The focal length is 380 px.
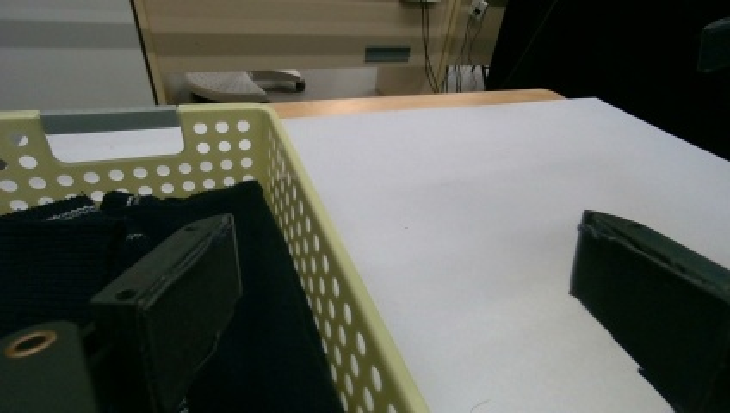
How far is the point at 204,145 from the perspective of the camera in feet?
0.925

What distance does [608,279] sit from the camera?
0.079m

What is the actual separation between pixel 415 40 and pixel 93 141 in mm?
1462

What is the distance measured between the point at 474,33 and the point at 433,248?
1.635 meters

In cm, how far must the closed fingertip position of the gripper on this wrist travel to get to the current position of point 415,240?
19.5

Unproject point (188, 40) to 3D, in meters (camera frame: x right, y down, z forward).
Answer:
(-0.597, -0.561, 1.252)

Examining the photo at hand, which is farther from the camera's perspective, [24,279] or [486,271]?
[486,271]

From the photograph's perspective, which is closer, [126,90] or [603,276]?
[603,276]

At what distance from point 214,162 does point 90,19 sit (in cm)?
117.7

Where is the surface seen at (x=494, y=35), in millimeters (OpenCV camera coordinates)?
(591, -783, 1696)

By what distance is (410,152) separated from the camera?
42.1cm

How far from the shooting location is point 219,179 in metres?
0.295

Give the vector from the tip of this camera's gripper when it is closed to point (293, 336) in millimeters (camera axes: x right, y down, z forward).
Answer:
(-47, 60, 79)

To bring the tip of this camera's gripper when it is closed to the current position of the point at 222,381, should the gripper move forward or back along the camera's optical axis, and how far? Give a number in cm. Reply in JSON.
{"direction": "forward", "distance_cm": 6.3}

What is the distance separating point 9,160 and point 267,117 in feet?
0.536

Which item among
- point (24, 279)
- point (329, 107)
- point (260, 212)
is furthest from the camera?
point (329, 107)

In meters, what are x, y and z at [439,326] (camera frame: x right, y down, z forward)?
(0.048, 0.077, 0.241)

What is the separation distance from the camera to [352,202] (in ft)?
1.103

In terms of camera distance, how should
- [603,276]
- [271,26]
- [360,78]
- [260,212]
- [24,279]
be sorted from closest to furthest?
[603,276]
[24,279]
[260,212]
[271,26]
[360,78]

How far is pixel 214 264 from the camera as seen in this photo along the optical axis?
0.079 metres

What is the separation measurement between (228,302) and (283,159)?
0.168 m

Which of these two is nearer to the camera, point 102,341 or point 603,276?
point 102,341

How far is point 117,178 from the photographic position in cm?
26.8

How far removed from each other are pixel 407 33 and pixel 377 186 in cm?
139.0

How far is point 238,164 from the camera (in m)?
0.294

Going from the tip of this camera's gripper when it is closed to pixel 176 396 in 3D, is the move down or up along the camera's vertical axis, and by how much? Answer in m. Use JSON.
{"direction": "down", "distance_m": 0.026}

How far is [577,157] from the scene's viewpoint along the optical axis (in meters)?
0.456
